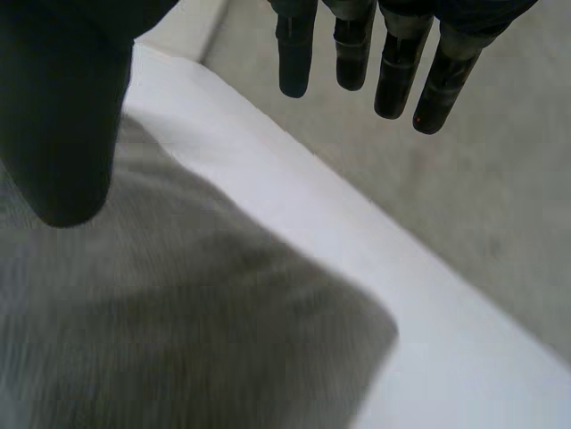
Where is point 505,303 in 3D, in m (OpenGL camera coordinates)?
(0.355, -0.146, -0.554)

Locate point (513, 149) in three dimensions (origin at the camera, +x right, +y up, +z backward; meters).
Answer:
(0.356, 0.095, -0.536)

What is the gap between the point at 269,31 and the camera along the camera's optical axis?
78.4 cm

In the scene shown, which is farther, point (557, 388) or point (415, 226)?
point (415, 226)

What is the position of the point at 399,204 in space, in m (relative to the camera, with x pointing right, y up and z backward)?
(0.213, 0.013, -0.642)

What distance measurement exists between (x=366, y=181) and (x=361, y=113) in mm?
132

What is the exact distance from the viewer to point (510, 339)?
48.6cm

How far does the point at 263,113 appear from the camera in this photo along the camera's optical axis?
0.800 metres

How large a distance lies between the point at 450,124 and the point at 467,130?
29 millimetres

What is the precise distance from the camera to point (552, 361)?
49.9cm

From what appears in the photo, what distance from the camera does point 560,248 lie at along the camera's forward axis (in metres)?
0.511

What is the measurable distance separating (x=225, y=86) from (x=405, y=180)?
47.0cm

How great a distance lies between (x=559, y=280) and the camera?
514 mm

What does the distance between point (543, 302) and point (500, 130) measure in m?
0.271

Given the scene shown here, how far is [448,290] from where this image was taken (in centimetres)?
51.1

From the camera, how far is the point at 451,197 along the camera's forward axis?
1.941 feet

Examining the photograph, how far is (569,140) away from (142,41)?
2.627ft

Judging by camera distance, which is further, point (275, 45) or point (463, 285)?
point (275, 45)

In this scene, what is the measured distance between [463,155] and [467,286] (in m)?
0.215

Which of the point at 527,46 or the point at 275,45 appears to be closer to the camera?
the point at 527,46

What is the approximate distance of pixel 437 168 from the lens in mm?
601
